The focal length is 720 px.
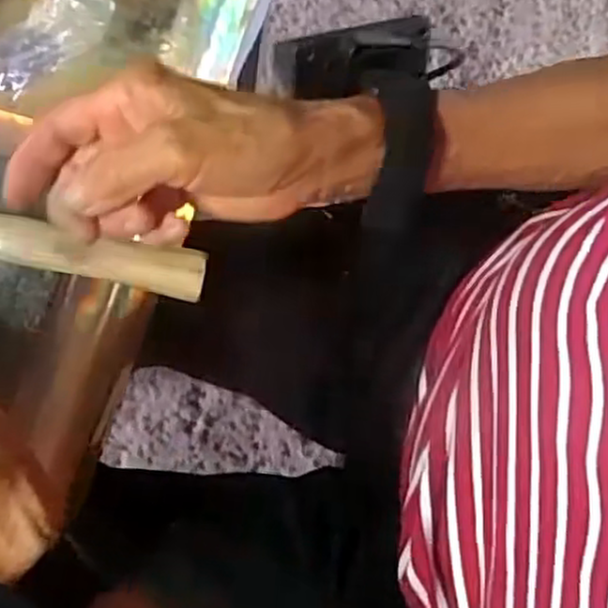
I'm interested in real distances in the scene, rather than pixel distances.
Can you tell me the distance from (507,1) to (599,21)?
15.4 centimetres

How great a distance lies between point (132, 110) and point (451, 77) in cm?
95.3

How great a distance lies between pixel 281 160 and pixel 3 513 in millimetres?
151

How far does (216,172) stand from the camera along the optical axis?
25.6cm

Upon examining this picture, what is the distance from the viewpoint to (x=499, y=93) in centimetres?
30.5

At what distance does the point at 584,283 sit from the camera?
271mm

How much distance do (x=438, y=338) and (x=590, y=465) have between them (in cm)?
13.8

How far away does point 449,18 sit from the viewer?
115.6 cm

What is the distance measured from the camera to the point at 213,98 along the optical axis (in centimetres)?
26.1

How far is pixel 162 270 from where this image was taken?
33.4 centimetres

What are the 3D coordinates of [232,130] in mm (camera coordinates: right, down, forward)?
(-27, -64, 256)

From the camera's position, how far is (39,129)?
279 millimetres

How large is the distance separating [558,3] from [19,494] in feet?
4.072

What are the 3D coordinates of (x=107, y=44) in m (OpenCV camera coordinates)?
(-0.132, -0.173, 0.455)

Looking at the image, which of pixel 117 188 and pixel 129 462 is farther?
pixel 129 462

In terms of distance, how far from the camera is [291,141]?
0.871 feet

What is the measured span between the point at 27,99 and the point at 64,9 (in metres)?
0.063

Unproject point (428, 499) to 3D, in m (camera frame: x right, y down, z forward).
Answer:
(0.051, 0.081, 0.327)

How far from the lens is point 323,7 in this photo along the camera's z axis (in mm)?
1124
